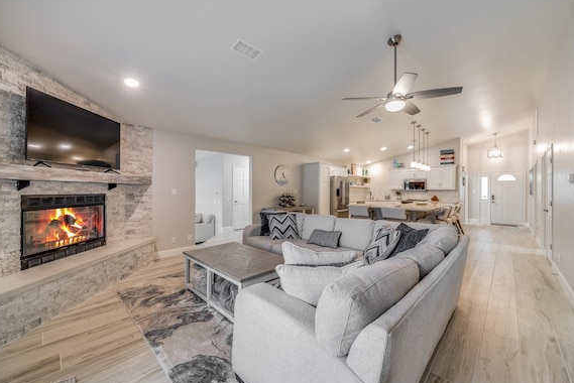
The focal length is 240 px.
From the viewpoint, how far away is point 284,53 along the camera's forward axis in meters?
2.84

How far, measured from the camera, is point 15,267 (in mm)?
2533

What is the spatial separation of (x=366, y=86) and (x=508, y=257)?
13.7ft

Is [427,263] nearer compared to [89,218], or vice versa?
[427,263]

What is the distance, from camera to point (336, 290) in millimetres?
1039

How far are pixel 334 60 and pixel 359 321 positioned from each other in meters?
3.07

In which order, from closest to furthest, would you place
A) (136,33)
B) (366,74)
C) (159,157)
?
(136,33) → (366,74) → (159,157)

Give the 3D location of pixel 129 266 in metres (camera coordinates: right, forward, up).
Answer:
(-2.36, 3.64, -1.13)

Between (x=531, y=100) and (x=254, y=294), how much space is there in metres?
7.19

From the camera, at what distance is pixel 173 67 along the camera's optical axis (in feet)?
9.40

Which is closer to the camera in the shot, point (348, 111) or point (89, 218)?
point (89, 218)

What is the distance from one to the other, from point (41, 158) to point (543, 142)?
8047mm

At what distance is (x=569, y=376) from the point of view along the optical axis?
5.11 feet

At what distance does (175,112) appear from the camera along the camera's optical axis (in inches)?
156

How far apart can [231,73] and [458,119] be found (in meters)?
5.80

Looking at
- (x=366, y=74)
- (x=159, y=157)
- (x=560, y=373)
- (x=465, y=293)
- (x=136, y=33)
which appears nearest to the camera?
(x=560, y=373)

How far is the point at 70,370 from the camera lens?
5.80ft

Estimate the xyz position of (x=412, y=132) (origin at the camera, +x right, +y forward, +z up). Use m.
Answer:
(3.59, 6.66, 1.69)

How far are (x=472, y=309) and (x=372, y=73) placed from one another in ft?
10.6

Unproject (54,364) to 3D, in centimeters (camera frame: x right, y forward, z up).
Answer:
(-175, 184, -131)

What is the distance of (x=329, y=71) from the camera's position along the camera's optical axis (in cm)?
329

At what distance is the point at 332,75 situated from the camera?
11.1 ft

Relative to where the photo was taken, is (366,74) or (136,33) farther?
(366,74)
